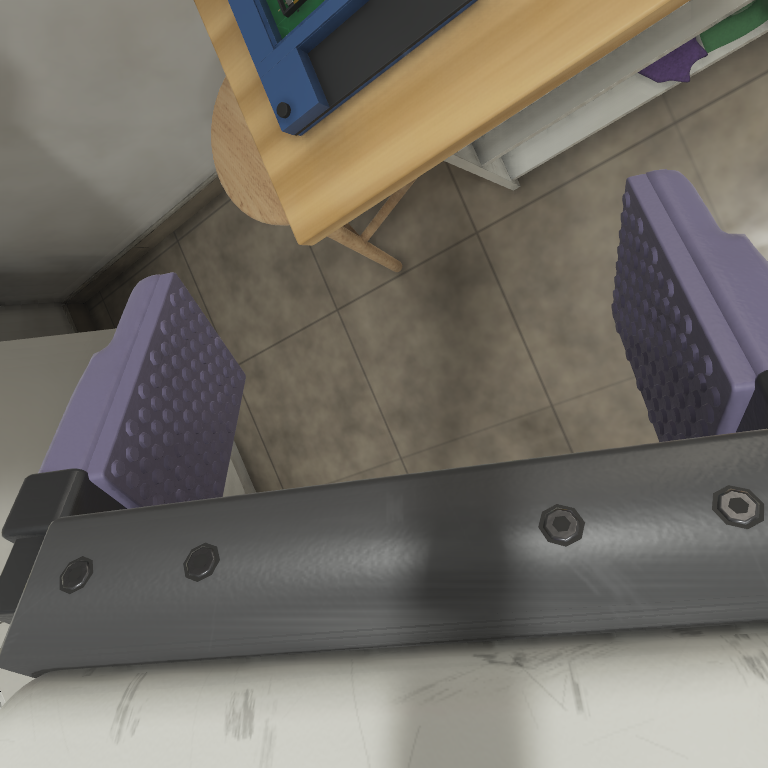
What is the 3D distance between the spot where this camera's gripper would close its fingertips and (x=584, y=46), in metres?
0.359

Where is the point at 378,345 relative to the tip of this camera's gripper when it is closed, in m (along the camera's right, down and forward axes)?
(-0.018, -0.077, 1.293)

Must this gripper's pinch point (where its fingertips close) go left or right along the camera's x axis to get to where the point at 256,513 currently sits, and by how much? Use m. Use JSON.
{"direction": "left", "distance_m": 0.021}

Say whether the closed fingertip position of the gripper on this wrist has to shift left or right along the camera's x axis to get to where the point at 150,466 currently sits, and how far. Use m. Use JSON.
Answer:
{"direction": "left", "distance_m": 0.048}

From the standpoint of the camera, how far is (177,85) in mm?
1087

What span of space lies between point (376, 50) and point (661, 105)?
837mm

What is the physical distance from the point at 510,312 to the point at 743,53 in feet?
1.992

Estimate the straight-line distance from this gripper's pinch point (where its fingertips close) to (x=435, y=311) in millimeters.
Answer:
1219

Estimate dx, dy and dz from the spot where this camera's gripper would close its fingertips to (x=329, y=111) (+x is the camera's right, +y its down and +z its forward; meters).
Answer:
(-0.051, -0.214, 0.351)

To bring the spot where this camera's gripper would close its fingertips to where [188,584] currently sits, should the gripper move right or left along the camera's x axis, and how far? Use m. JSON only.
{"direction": "left", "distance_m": 0.028}

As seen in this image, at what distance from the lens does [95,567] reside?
0.237 feet

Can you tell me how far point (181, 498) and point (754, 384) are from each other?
10.0cm

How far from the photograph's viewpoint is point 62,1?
81.3cm

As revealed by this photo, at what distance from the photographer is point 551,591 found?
0.057 m

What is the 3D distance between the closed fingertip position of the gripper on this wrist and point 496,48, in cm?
37.2

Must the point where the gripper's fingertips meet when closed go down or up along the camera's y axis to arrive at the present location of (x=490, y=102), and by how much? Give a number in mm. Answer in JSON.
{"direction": "up", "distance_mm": 192}

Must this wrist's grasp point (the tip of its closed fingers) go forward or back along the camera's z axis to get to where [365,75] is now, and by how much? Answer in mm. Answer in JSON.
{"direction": "forward", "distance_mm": 323}

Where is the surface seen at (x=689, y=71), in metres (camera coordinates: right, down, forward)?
(0.524, -0.536, 0.955)

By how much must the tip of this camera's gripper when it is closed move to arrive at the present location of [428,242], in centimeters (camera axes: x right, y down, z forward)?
(10.0, -31.1, 117.9)

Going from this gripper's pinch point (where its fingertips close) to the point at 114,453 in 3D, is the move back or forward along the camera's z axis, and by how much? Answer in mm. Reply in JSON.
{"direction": "back", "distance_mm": 34}
